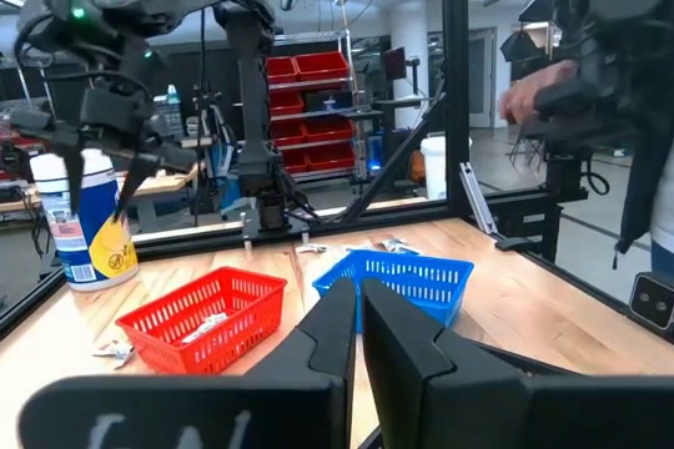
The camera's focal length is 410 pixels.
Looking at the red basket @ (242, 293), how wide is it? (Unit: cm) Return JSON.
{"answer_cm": 16.1}
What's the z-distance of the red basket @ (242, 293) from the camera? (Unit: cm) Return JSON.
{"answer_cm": 50.3}
